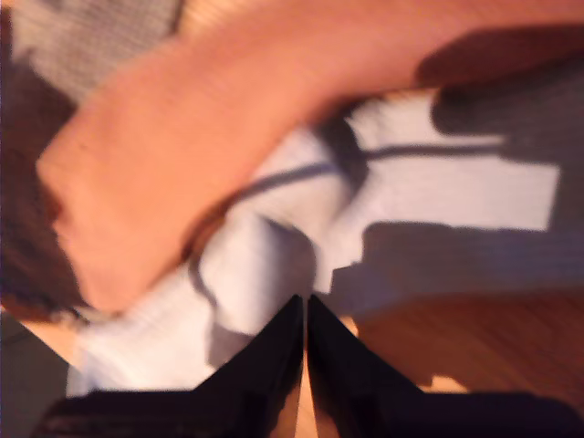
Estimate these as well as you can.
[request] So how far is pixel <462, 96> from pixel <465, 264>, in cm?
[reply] About 5.6 cm.
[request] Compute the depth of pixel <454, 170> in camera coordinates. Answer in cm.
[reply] Roughly 13.7 cm.
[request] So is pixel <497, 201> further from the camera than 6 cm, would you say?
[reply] yes
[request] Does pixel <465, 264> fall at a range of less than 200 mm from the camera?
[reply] yes
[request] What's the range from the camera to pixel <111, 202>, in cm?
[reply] It's roughly 15.9 cm from the lens.
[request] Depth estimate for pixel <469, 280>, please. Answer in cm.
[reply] The camera is 14.2 cm from pixel <469, 280>.
